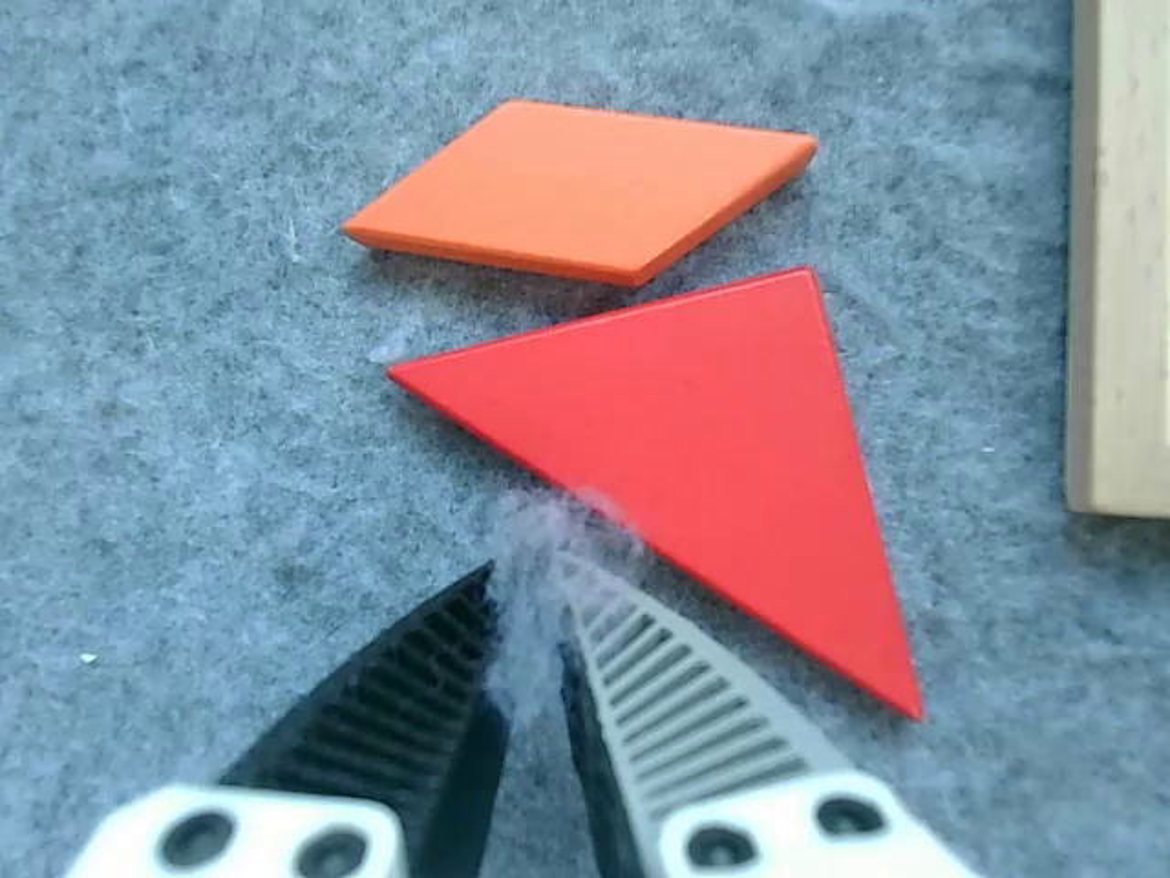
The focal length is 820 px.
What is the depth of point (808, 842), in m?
0.07
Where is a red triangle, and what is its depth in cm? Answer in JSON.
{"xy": [693, 428], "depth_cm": 12.1}
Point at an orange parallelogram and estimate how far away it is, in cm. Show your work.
Position in the image: (576, 192)
Endpoints: (570, 277), (590, 108)
Span in pixels = sqrt((590 - 570)^2 + (277 - 108)^2) = 170 px
Physical span ≈ 2.6 cm
Depth = focal length * physical span / span in pixels = 820 * 2.6 / 170 = 12.5 cm
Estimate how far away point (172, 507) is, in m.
0.14
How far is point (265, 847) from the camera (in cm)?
6.9
